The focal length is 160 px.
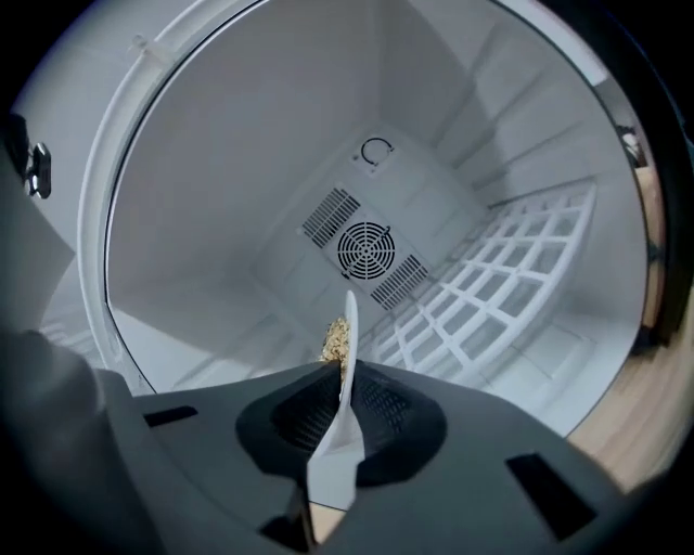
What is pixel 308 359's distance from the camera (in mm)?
235

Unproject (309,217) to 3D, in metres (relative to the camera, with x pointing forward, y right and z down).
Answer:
(0.233, -0.056, -0.095)

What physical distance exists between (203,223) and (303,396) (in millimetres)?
175

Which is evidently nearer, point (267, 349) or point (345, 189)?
point (267, 349)

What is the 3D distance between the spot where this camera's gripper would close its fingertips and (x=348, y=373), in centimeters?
1.4

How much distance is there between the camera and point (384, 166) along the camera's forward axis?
0.205 meters

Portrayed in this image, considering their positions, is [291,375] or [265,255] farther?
[265,255]

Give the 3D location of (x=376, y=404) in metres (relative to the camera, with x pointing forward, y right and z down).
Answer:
(0.076, 0.016, 0.068)

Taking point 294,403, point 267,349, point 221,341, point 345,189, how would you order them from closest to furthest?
point 294,403, point 221,341, point 267,349, point 345,189

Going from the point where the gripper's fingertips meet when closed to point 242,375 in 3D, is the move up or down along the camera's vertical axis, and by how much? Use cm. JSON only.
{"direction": "down", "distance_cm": 4.9}

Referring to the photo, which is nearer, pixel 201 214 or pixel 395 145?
pixel 201 214

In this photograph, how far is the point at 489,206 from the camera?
6.85 inches

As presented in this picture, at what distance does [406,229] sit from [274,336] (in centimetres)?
24.5

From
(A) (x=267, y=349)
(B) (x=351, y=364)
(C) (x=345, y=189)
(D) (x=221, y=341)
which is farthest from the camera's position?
(C) (x=345, y=189)

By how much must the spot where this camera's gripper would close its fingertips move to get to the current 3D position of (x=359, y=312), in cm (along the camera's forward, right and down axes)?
(14.5, 2.7, -0.3)

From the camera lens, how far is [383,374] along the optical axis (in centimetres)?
8.2

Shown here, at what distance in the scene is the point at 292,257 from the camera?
24.7cm

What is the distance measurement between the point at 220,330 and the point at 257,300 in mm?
91

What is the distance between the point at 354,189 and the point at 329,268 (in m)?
0.122

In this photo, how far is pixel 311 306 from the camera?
25.9 cm

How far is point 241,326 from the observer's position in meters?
0.190

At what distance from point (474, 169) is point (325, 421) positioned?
291 mm

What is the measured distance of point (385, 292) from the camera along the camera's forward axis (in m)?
0.243

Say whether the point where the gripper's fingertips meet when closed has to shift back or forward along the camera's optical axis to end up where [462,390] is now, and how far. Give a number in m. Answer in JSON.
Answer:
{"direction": "back", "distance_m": 0.049}

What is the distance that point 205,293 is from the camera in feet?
0.581

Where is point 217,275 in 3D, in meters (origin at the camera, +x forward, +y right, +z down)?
(0.200, -0.187, -0.007)

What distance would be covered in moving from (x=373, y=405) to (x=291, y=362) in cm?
16.4
